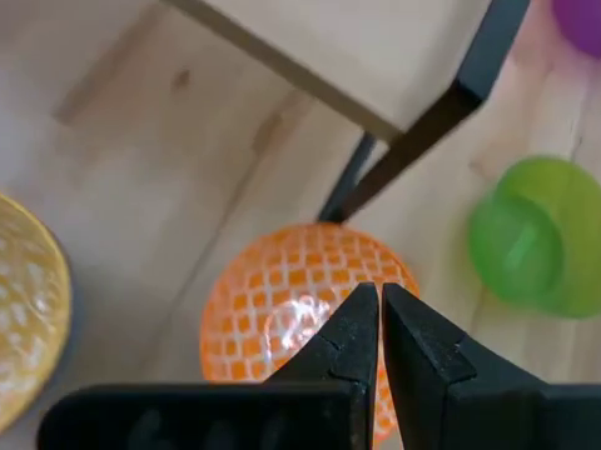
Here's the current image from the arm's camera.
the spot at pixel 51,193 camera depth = 25 cm
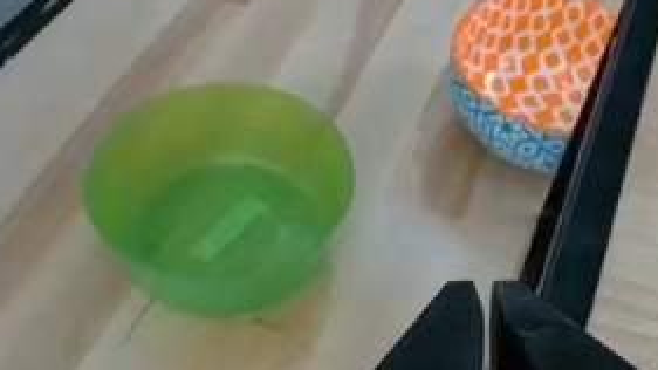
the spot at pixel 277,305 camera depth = 36 cm
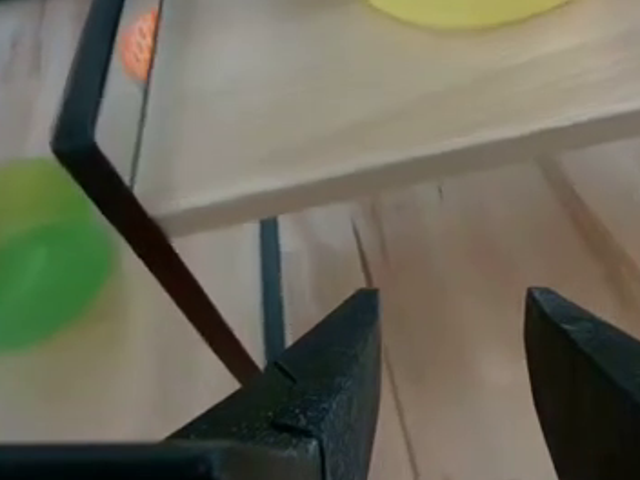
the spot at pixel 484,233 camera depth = 33 cm
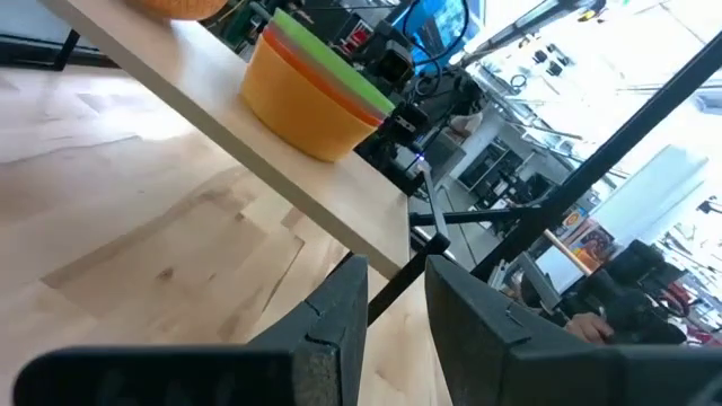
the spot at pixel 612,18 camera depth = 348 cm
